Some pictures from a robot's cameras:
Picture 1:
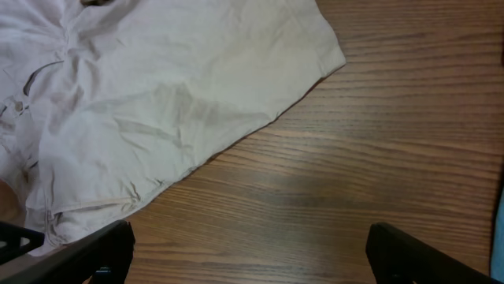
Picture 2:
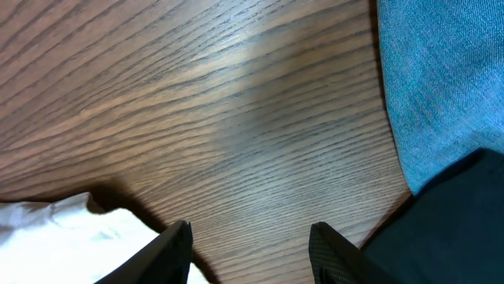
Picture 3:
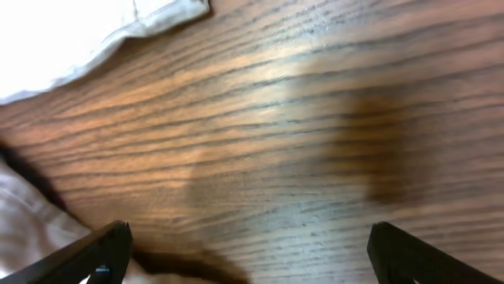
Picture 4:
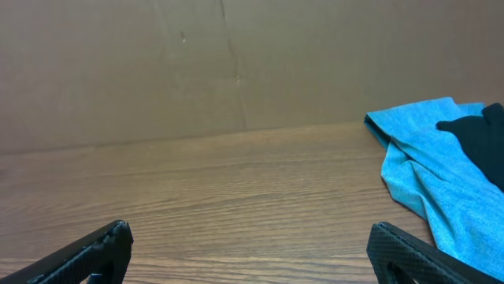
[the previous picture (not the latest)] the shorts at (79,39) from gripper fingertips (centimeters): 12.9
